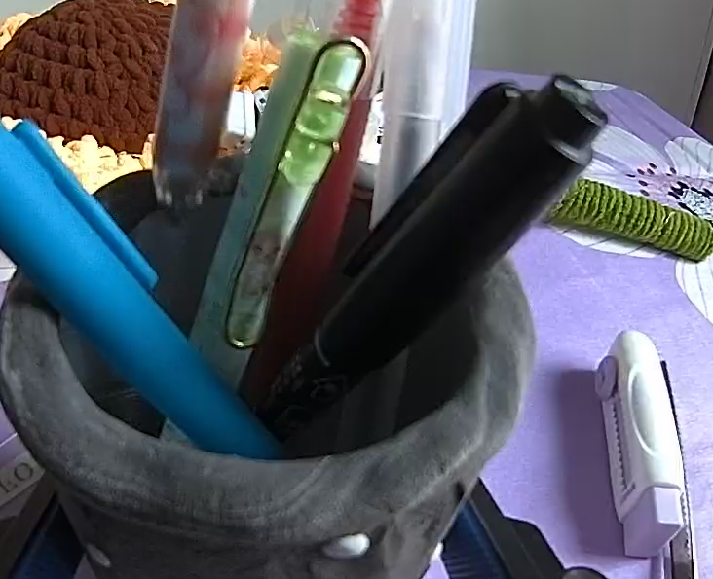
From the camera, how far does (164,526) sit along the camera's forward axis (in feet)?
0.171

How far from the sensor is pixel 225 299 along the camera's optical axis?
0.275 feet

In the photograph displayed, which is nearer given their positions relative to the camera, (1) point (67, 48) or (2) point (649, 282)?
(1) point (67, 48)

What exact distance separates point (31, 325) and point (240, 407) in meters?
0.035

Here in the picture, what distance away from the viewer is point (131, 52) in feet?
0.793

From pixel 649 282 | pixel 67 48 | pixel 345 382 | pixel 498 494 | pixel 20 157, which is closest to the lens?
pixel 20 157

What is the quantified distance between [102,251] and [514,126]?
0.160ft

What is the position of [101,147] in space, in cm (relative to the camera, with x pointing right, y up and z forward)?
(-10.7, 6.2, 23.4)

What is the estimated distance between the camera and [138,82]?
241mm

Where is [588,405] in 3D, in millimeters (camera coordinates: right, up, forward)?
(83, -40, 198)

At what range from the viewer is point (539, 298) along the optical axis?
24.3 cm

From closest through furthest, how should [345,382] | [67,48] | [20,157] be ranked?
1. [20,157]
2. [345,382]
3. [67,48]

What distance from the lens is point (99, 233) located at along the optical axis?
2.85 inches

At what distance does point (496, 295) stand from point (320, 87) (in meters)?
0.034

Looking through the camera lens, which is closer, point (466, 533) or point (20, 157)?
point (20, 157)

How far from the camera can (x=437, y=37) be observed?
0.258 feet

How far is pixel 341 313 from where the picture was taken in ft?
0.249

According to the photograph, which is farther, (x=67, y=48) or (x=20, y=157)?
(x=67, y=48)

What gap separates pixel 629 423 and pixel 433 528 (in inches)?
5.00

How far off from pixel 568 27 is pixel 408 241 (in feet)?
2.511

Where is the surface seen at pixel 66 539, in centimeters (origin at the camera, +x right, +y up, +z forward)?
(-5.0, -4.4, 9.0)

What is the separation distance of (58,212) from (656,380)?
181 millimetres

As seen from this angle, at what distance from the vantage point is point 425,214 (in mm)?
63
